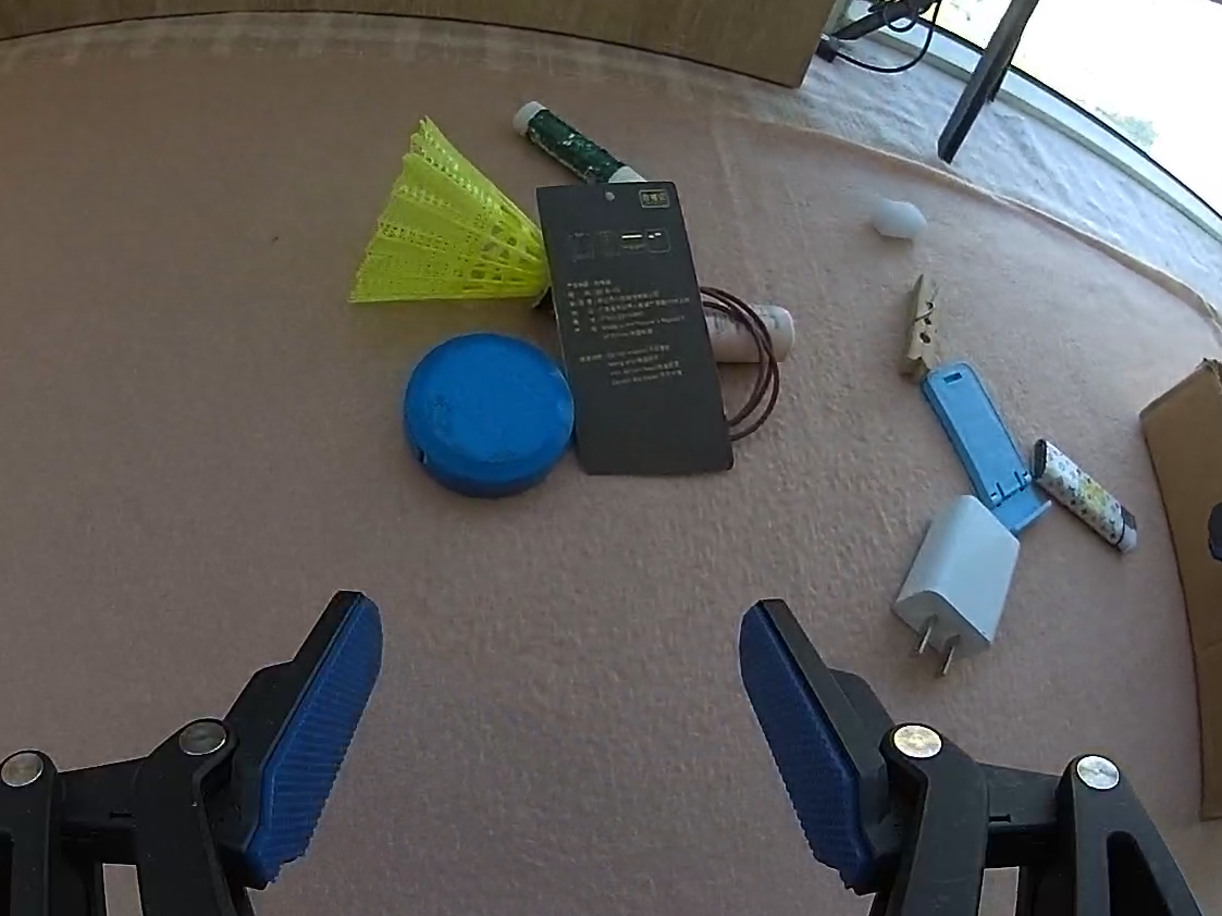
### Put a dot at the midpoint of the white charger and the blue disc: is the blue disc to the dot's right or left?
left

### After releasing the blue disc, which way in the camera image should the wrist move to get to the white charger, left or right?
right

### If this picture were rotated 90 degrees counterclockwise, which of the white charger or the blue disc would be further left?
the blue disc

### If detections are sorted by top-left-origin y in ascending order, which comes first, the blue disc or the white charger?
the blue disc

